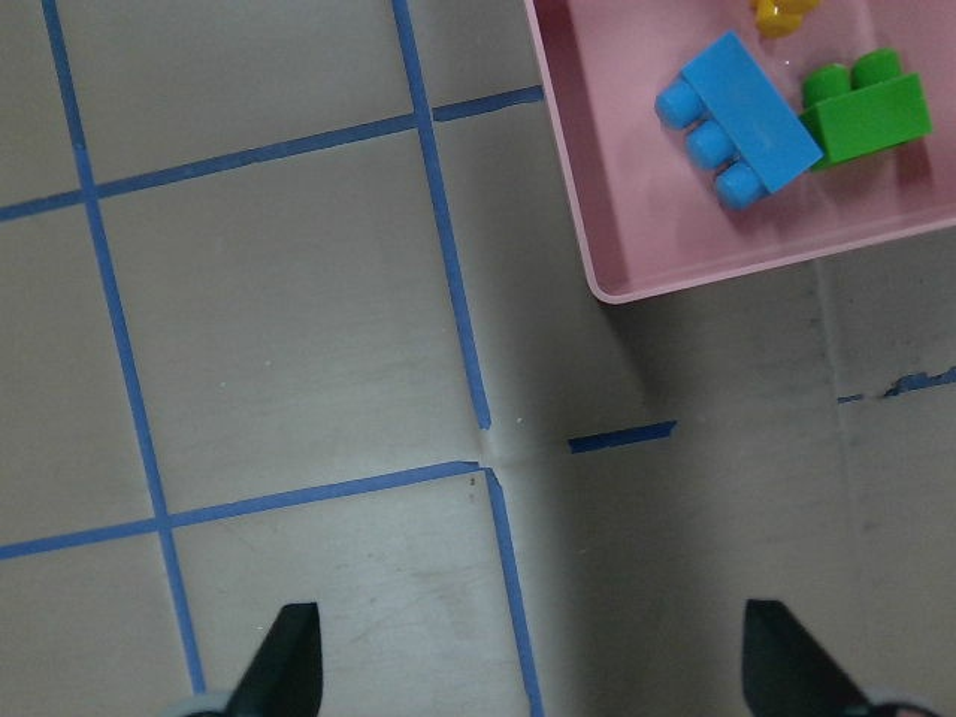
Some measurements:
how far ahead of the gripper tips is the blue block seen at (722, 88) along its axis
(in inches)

11.3

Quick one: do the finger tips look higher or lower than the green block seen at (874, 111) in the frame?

lower

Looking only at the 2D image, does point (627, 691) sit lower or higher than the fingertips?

lower

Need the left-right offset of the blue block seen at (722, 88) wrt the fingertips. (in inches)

5.2 right

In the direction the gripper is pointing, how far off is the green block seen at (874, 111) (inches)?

11.2

